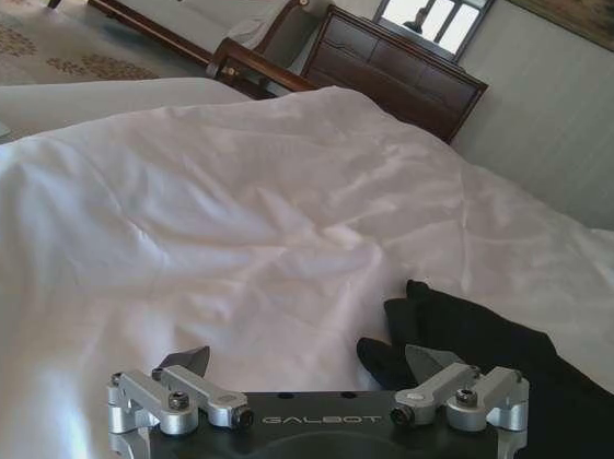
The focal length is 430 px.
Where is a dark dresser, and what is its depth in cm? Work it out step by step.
Location: (426, 91)
Opposite edges: (316, 40), (470, 109)
Apparent span = √((470 − 316)² + (109 − 40)²) = 169 px
True span ≈ 110.6 cm
Depth = focal length × true span ÷ apparent span = 430 × 110.6 ÷ 169 = 281.4 cm
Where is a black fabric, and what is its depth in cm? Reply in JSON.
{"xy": [576, 457], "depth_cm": 36.2}
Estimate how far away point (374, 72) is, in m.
2.840
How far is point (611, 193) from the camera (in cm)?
308.2
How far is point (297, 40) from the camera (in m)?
2.916
